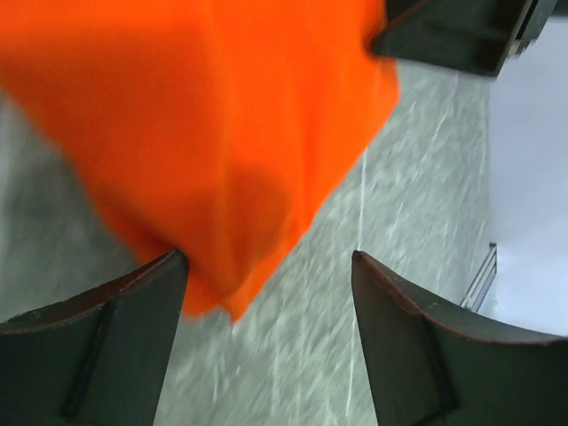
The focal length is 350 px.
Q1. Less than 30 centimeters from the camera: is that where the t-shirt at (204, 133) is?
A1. yep

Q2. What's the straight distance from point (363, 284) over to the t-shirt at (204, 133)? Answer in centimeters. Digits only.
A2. 9.8

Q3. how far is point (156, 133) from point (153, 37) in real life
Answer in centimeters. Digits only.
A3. 3.9

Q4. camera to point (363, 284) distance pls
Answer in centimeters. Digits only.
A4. 12.7

